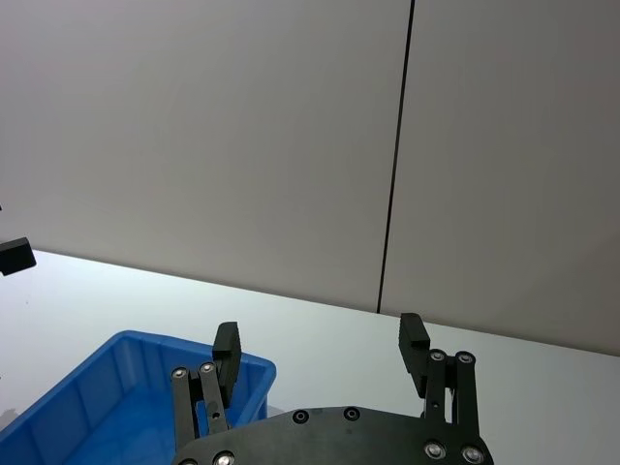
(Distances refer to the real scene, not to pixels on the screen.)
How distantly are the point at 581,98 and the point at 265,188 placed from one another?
393 mm

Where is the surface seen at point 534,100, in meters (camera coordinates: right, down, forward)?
(0.250, -0.146, 0.417)

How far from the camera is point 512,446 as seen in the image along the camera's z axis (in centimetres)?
37.3

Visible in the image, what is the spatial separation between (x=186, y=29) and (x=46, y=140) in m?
0.33

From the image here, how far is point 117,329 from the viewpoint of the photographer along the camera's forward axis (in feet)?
1.70

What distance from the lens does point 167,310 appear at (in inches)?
22.08

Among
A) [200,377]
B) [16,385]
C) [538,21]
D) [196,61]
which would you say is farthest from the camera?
[196,61]

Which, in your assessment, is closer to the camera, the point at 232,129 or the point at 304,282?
the point at 232,129

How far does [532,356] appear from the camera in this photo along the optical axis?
1.601 ft

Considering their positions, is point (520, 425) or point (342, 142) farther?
point (342, 142)

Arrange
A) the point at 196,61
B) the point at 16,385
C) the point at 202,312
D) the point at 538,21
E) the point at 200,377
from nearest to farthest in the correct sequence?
the point at 200,377 → the point at 538,21 → the point at 16,385 → the point at 196,61 → the point at 202,312

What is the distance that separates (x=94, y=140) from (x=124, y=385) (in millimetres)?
402

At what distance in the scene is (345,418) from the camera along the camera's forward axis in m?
0.10

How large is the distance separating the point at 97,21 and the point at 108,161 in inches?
7.98

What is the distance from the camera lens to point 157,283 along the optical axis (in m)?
0.63

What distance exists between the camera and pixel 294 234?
573mm

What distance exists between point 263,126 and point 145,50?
198 millimetres

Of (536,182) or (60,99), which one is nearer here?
(536,182)

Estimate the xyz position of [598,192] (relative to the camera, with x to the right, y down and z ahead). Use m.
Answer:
(0.331, -0.046, 0.431)

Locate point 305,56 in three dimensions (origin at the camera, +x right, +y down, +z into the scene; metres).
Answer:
(-0.003, -0.219, 0.472)

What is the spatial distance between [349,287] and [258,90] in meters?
0.31

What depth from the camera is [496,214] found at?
18.70 inches

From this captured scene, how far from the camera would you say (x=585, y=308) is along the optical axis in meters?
0.48
